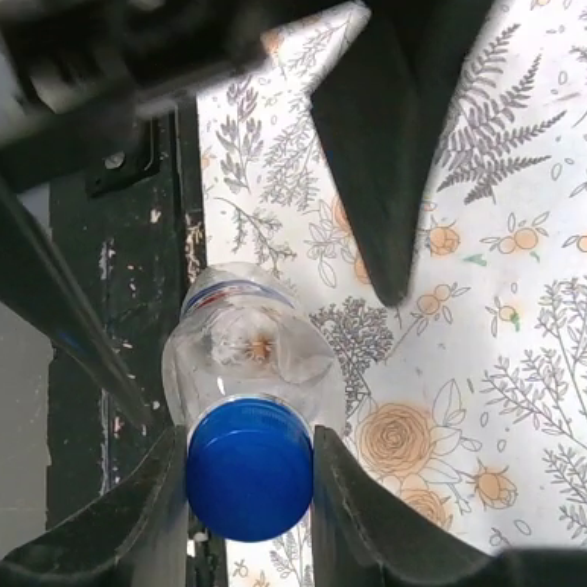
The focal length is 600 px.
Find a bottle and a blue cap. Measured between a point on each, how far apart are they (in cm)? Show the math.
Bottle: at (251, 373), depth ≈ 16.9 cm
Blue cap: at (251, 456), depth ≈ 12.9 cm
Offset across the image ≈ 1.7 cm
Depth offset = 16.9 − 12.9 = 4.0 cm
Distance = √(offset across the image² + depth offset²) = √(1.7² + 4.0²) = 4.3 cm
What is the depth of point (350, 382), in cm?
34.1
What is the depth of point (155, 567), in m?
0.09
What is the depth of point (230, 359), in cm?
17.5
